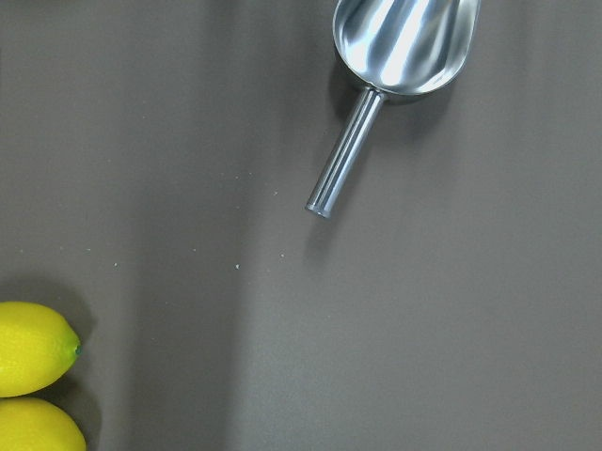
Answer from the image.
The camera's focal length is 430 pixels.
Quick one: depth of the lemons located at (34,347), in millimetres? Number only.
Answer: 300
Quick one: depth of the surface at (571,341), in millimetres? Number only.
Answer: 344
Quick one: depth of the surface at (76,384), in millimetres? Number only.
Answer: 351
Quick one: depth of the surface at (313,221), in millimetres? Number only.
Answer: 344
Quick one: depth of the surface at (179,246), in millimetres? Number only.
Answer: 347
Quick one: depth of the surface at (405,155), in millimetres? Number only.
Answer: 342
